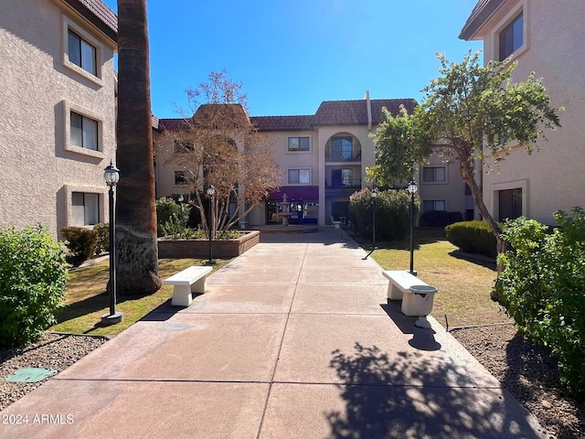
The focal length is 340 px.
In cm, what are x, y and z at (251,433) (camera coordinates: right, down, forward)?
(-36, 188, 297)

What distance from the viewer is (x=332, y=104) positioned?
3086 cm

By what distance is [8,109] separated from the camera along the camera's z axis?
9742mm

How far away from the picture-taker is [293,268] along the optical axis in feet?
35.3

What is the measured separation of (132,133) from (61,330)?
428 cm

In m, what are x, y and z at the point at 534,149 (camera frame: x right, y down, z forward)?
(8.08, -2.34, 11.28)

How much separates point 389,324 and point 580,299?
2.90 m

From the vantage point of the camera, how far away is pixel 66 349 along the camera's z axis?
15.5ft

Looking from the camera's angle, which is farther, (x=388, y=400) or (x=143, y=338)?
(x=143, y=338)

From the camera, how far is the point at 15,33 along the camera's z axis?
9.99m

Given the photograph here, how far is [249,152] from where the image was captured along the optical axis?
1691cm

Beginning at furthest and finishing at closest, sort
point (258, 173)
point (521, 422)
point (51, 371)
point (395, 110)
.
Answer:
point (395, 110) > point (258, 173) > point (51, 371) > point (521, 422)

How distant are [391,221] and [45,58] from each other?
654 inches

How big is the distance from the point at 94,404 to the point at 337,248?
517 inches

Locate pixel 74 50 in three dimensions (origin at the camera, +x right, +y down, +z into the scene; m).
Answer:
(-8.20, -6.34, 12.70)

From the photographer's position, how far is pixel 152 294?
766 centimetres

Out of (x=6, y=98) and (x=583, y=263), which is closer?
(x=583, y=263)

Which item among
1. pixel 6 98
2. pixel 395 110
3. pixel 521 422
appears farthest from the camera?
pixel 395 110

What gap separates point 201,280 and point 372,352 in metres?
4.49

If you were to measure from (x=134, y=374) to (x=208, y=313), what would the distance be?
7.55 ft

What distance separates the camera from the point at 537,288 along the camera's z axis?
4340 millimetres

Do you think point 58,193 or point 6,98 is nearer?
point 6,98

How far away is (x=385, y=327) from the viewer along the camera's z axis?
18.2ft
